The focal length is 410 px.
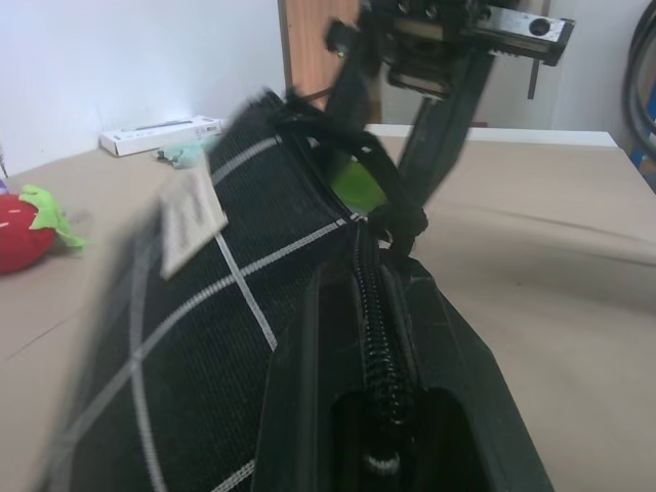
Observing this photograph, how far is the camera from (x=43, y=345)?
0.234 meters

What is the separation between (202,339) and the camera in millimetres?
110

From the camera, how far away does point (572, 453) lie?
156 mm

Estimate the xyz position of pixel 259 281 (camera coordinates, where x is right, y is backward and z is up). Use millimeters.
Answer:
(-19, -114, -9)

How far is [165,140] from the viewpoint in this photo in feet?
2.178

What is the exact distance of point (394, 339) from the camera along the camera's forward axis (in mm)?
65

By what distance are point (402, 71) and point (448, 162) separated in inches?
1.88

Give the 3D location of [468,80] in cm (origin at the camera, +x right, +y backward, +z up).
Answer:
(4.8, -13.5, 5.7)

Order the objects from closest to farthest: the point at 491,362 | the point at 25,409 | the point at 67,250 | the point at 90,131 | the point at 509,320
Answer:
the point at 491,362 < the point at 25,409 < the point at 509,320 < the point at 67,250 < the point at 90,131

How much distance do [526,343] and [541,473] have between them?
0.584 feet

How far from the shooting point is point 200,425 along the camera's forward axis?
0.323ft

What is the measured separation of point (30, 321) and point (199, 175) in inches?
7.96

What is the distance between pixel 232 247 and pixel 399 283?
0.061 m

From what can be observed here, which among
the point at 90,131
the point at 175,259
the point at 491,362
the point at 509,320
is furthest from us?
the point at 90,131

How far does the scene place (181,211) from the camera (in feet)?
0.428

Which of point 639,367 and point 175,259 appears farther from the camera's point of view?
point 639,367

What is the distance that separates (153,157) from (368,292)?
2.097 ft

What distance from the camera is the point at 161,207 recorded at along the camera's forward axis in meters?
0.138

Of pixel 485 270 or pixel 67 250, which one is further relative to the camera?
pixel 67 250

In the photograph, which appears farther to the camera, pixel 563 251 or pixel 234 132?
pixel 563 251

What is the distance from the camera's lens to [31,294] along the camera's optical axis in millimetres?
283

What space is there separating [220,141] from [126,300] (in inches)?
2.41

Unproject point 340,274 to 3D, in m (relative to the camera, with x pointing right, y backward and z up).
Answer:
(0.003, -0.082, -0.005)
